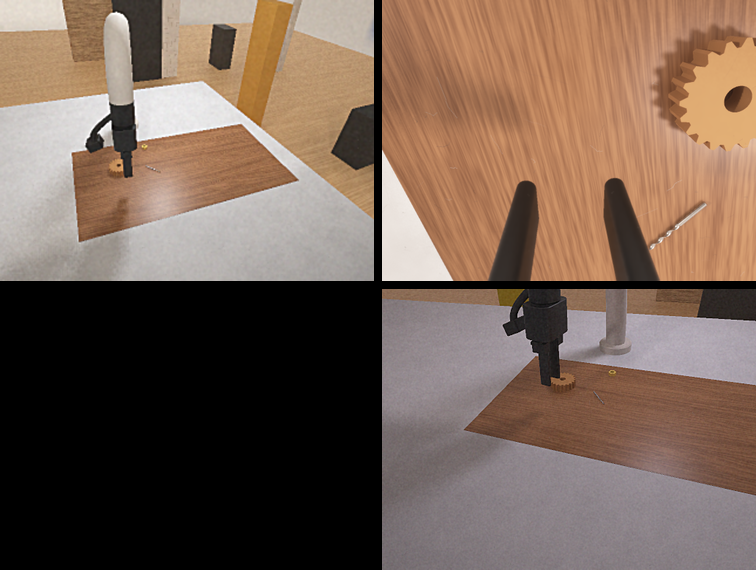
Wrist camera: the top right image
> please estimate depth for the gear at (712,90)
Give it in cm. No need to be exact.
13 centimetres
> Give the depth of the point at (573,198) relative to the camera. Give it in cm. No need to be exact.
18 centimetres
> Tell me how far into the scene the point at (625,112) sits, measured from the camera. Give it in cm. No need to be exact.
16 centimetres
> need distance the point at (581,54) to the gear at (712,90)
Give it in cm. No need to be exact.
7 centimetres
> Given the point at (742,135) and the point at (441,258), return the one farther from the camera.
The point at (441,258)
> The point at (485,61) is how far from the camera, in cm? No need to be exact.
15 centimetres
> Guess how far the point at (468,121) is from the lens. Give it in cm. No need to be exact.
16 centimetres
